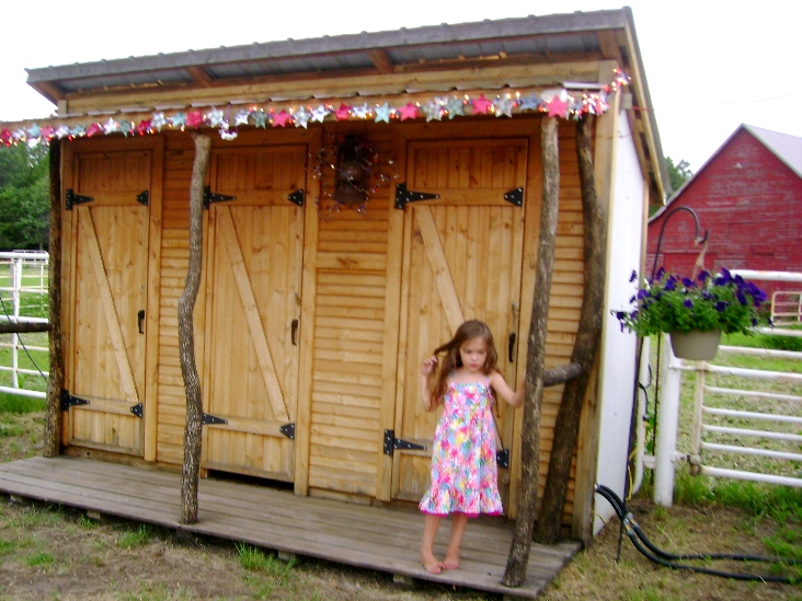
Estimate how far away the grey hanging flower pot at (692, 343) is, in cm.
440.2
